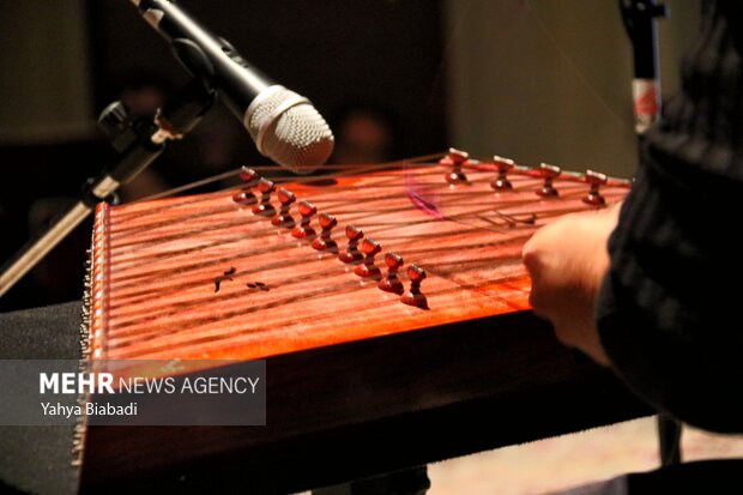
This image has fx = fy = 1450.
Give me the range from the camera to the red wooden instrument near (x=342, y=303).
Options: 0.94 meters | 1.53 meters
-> 1.53 meters
